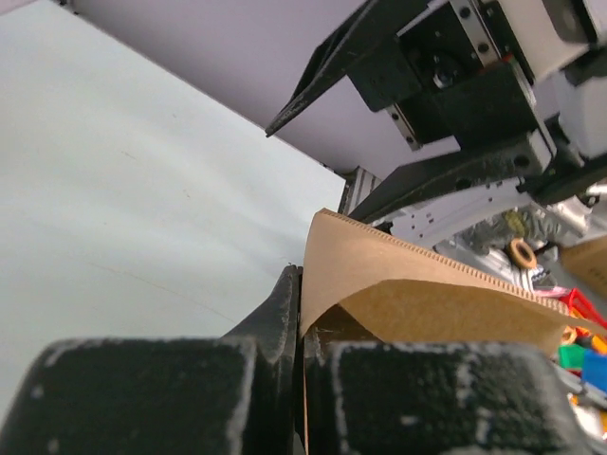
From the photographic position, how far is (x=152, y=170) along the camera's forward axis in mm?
622

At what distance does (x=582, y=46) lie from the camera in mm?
177

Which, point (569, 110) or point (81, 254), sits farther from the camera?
point (81, 254)

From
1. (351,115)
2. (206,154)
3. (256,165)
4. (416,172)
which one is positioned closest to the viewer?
(416,172)

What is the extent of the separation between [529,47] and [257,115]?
0.739 metres

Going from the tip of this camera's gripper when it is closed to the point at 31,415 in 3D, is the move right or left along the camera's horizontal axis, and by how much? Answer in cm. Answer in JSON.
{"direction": "left", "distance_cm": 2.1}

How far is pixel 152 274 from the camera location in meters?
0.532

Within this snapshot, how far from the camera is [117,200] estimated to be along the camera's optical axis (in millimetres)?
564

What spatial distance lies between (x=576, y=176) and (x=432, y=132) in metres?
0.288

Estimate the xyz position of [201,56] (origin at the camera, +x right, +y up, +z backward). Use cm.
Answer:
(-22.7, 37.4, -79.3)

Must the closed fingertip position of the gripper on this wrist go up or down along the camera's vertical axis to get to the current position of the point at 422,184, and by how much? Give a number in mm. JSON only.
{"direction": "up", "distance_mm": 46}

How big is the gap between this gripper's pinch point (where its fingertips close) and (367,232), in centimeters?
3.1

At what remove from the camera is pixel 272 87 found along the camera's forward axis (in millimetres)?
808

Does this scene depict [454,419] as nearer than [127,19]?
Yes

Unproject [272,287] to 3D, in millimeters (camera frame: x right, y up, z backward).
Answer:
(-57, -96, -620)

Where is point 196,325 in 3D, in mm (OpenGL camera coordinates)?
(-157, -136, -526)

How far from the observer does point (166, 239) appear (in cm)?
57.1

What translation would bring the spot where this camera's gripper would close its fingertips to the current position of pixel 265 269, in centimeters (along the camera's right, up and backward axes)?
(-6.9, -4.9, -48.1)

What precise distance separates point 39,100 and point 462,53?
65.0 cm

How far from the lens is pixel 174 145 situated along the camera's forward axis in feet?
2.201

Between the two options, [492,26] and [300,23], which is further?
[300,23]

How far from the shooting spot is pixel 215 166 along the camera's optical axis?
69.3 centimetres

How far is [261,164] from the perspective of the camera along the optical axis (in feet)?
2.474

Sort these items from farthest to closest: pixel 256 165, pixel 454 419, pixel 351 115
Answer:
pixel 351 115, pixel 256 165, pixel 454 419

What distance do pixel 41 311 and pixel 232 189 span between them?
0.351 metres

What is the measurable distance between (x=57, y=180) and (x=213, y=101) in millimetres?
357

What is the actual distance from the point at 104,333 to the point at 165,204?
221 millimetres
